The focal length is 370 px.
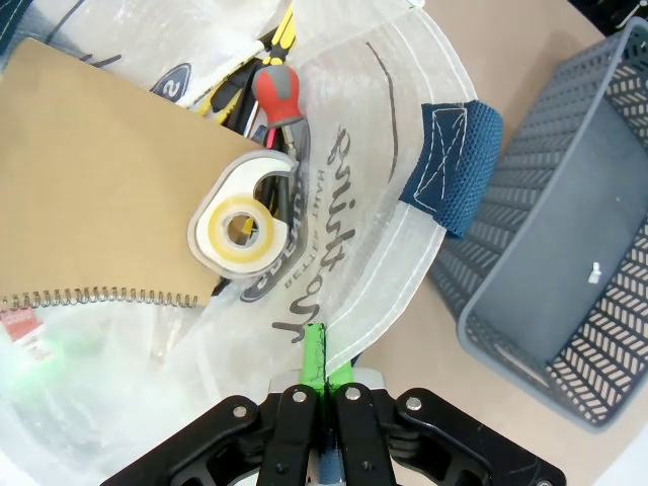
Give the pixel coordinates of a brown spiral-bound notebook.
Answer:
(92, 172)

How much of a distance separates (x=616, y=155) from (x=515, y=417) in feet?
1.114

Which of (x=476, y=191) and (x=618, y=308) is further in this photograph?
(x=618, y=308)

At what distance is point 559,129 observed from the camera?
209 millimetres

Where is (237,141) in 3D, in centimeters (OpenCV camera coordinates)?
(-6.3, -8.0, 25.2)

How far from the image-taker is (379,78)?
0.138m

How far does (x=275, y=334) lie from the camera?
0.645ft

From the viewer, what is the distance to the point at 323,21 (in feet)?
0.560

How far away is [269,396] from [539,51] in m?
0.377

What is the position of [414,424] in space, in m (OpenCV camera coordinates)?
(0.024, 0.047, 0.088)

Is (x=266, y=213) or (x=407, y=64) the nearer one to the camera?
(x=407, y=64)

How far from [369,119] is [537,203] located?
12.1cm

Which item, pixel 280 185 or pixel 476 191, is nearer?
pixel 476 191

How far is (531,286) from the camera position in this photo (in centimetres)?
32.0

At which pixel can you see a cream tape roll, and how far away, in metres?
(241, 226), 0.273 metres

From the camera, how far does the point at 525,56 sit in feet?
0.927

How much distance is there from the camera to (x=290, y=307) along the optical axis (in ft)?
0.649

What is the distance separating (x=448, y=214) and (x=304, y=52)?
0.583ft

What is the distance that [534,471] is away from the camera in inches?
2.56

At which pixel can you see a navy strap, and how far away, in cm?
[456,163], 9.0 cm
